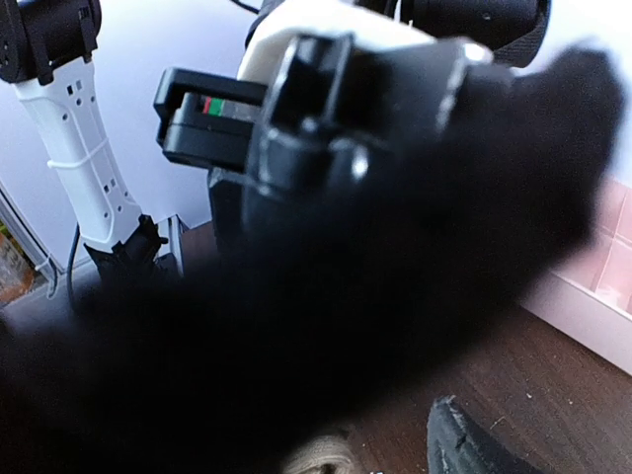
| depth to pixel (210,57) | 18.8 inches. |
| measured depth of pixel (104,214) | 11.7 inches. |
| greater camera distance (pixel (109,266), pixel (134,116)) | Pixel (134,116). |
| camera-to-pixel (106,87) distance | 17.2 inches. |
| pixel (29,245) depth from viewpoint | 18.5 inches. |
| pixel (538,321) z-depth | 12.3 inches. |
